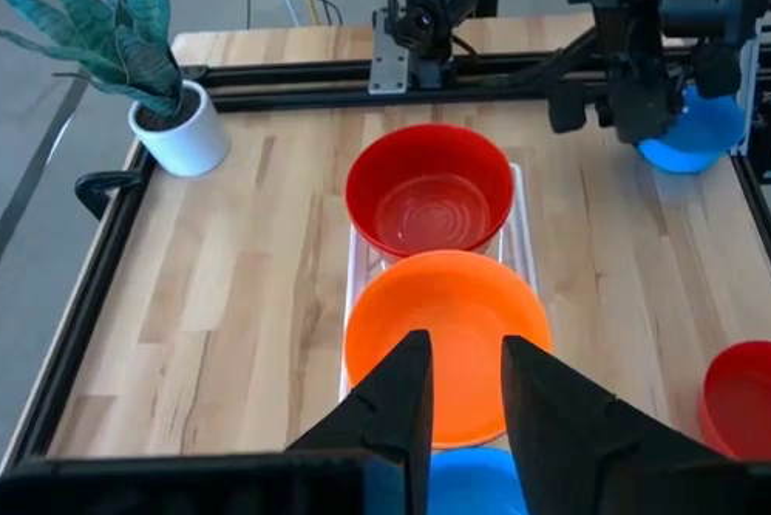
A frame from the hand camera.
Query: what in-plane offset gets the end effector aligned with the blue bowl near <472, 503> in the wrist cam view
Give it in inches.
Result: right: 0.6, then down: 6.3
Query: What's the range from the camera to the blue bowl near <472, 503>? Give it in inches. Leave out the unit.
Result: 10.8
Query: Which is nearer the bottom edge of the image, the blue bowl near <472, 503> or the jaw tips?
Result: the blue bowl near <472, 503>
